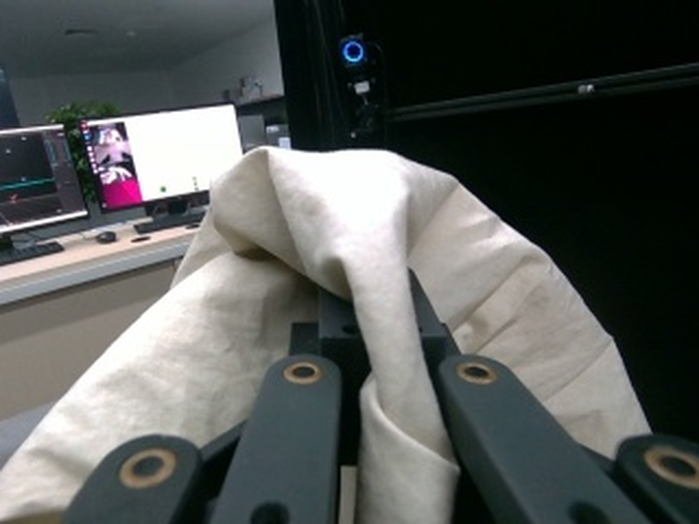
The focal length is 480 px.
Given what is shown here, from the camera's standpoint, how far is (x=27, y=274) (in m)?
1.35

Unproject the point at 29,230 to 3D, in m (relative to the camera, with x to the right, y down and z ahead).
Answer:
(-1.196, -0.119, 1.700)

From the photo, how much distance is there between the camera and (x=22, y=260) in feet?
4.98

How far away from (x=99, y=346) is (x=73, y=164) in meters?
0.74

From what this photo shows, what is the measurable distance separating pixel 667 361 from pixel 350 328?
3.792 feet

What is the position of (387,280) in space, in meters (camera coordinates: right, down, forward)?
(0.007, 0.003, 0.083)

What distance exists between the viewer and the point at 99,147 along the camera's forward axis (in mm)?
1774

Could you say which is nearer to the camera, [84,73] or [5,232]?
[5,232]

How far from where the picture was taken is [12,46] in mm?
4886

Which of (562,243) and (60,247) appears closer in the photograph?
(562,243)

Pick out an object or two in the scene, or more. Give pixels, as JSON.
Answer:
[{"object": "fabric", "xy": [344, 249]}]

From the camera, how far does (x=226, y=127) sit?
77.95 inches

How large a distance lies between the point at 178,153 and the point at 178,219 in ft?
0.90

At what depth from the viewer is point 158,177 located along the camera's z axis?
74.48 inches

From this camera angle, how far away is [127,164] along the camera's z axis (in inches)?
72.04

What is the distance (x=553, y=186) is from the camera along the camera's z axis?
109.2cm

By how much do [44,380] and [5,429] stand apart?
0.76 metres

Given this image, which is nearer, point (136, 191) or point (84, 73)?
point (136, 191)
